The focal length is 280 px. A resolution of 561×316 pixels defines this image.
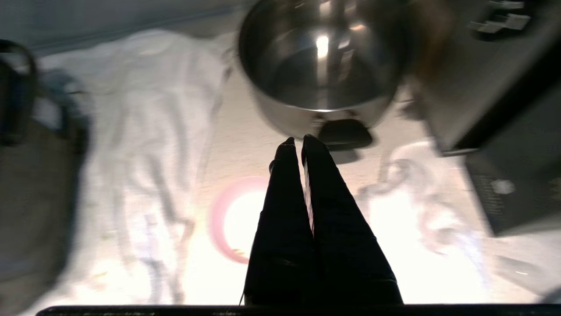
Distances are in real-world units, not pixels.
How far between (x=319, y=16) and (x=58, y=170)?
458 millimetres

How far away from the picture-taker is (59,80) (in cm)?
54.7

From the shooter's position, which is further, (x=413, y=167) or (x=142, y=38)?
(x=142, y=38)

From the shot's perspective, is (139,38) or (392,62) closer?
(392,62)

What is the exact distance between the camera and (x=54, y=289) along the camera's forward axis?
0.392m

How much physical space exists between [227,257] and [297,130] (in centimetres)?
20.8

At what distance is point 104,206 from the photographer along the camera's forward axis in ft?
1.402

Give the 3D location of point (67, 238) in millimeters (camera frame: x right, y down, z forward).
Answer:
(-319, 116, 421)

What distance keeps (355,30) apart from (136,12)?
1.327 ft

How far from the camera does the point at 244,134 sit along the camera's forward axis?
0.475 meters

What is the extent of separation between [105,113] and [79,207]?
170mm

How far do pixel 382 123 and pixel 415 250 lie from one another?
19.7cm

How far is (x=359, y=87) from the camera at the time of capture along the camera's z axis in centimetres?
45.8

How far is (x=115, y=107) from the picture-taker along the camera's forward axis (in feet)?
1.629

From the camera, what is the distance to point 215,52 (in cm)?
51.6

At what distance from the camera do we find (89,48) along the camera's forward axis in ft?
1.864

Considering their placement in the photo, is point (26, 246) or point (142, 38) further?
point (142, 38)

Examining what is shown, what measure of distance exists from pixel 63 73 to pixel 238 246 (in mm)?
497

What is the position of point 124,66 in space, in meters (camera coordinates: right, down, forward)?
(-0.286, -0.172, 0.513)

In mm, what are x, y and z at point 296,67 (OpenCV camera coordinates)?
(27, -162, 489)

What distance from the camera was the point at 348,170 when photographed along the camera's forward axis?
1.422ft
